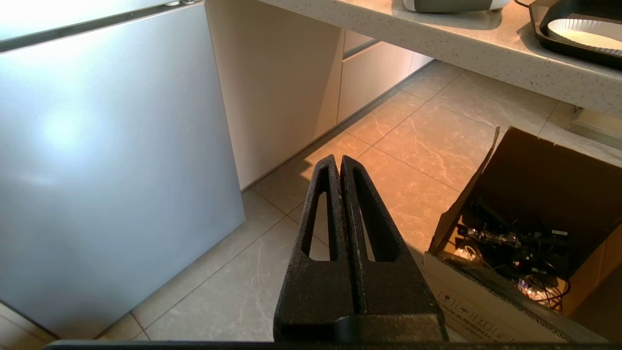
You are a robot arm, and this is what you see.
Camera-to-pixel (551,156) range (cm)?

94.3 centimeters.

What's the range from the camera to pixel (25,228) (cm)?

61.3 centimeters.

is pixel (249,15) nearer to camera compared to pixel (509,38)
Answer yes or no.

No.

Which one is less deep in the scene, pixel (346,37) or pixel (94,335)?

Pixel (94,335).

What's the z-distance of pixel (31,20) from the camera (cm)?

49.2 centimeters.

